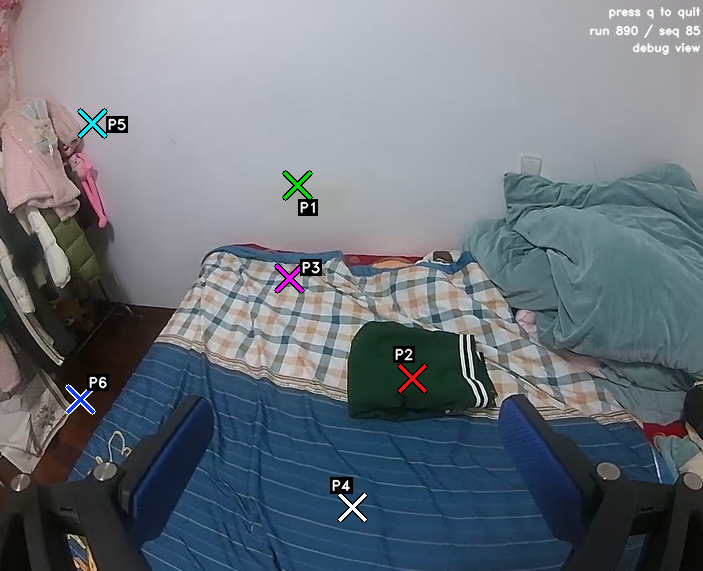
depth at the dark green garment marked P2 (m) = 0.85
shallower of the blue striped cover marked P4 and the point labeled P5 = blue striped cover marked P4
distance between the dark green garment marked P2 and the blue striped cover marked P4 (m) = 0.35
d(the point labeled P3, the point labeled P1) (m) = 0.37
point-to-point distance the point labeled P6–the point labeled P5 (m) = 1.39
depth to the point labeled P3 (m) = 1.33
